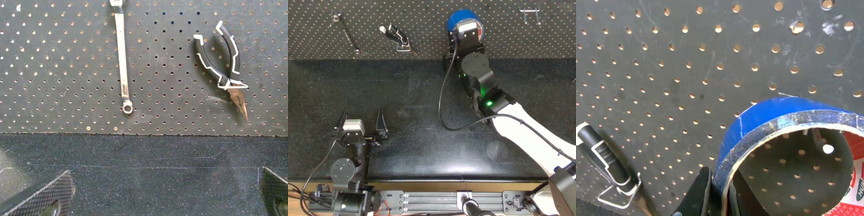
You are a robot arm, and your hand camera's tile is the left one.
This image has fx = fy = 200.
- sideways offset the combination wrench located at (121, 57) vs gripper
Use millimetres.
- 82 mm to the left
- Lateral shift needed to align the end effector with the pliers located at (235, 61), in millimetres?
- 93 mm to the right
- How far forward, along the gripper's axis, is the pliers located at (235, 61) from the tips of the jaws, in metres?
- 0.23 m
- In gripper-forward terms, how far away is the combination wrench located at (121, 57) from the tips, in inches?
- 10 in
